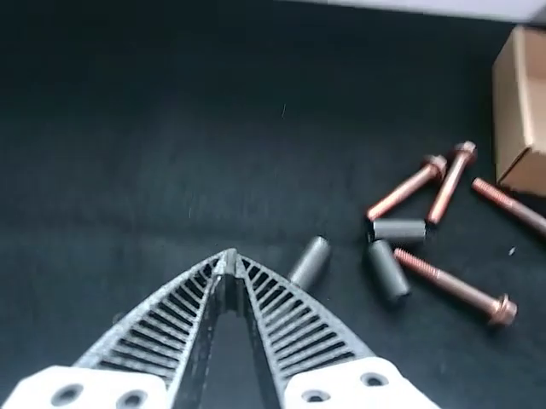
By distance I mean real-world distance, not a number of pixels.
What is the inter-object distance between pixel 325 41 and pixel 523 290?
0.29 metres

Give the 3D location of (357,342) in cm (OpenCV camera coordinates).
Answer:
(2.0, 3.1, 8.9)

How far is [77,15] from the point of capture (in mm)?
417

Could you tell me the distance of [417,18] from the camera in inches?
16.47

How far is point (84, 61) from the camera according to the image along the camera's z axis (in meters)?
0.37

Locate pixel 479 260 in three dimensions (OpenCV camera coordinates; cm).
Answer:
(12.8, 3.4, 24.2)

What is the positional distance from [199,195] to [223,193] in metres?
0.02

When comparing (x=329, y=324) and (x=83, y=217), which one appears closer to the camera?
(x=329, y=324)

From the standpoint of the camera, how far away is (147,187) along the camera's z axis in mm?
274

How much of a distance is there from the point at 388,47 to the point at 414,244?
231 mm

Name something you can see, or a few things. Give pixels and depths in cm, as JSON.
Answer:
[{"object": "loose sleeve", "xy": [309, 260], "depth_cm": 22.4}]

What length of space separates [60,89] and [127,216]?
0.16 metres

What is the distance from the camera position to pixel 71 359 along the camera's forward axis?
20.5 centimetres

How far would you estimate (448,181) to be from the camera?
0.27 meters

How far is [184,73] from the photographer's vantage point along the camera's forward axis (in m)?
0.36

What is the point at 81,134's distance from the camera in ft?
1.01

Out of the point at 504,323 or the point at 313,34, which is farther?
the point at 313,34

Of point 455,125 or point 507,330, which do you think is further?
point 455,125
